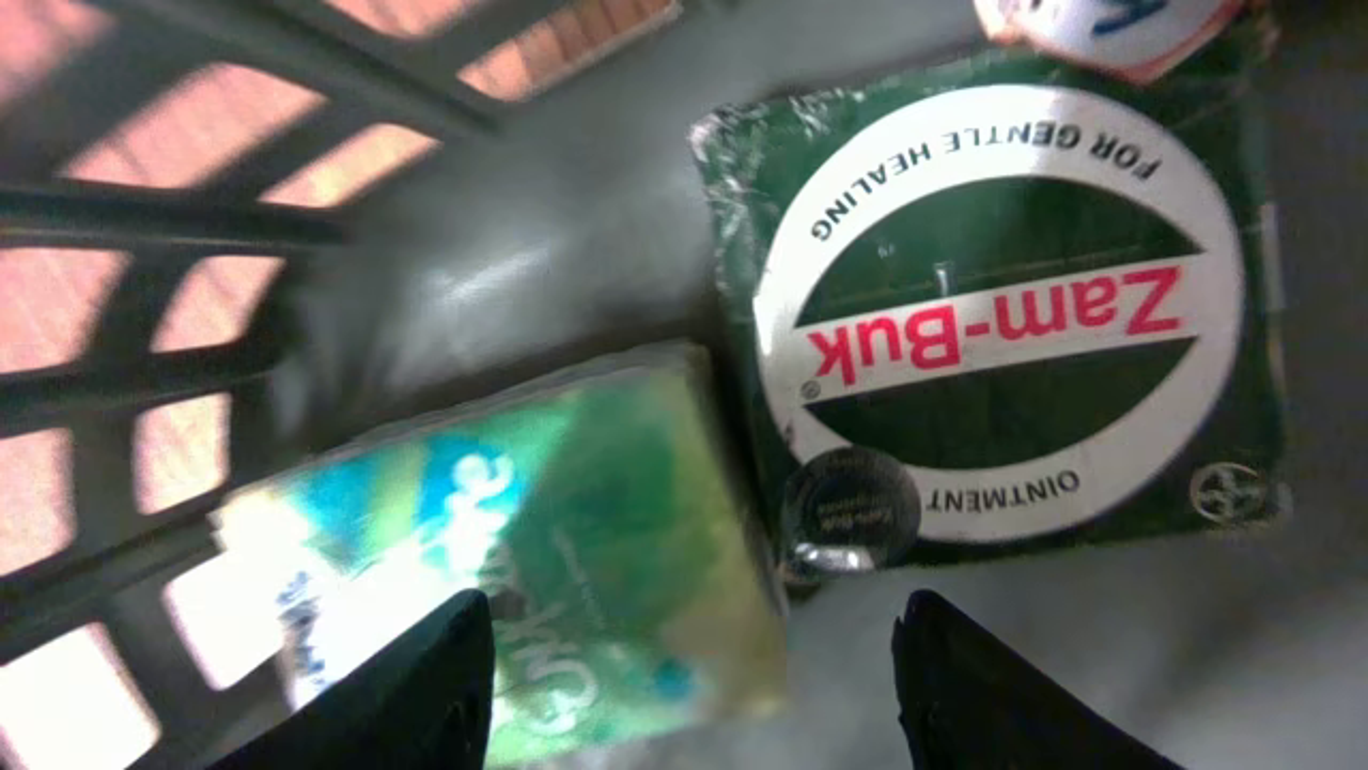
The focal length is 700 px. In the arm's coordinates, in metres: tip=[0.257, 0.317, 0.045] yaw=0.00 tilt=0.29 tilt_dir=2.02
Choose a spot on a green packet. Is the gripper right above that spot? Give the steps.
Green packet: at (995, 212)
Going straight down, the gripper lands at: (681, 631)
Offset right in the picture ≈ 0.037 m
Offset up in the picture ≈ 0.056 m
Picture right, in the arm's axes = (cos(yaw), sin(yaw)) = (cos(0.00), sin(0.00)) = (1.000, 0.000)
Picture up, in the arm's axes = (-sin(yaw), cos(yaw)) = (0.000, 1.000)
Move = offset right * picture right + offset up * picture up = 0.037 * (1.000, 0.000) + 0.056 * (0.000, 1.000) = (0.037, 0.056) m
Goal = tip + move = (0.257, 0.317) + (0.037, 0.056) = (0.294, 0.373) m
Distance to move = sqrt(0.037^2 + 0.056^2) = 0.067 m
Lined up (within 0.02 m)? 0.067 >= 0.02, so no
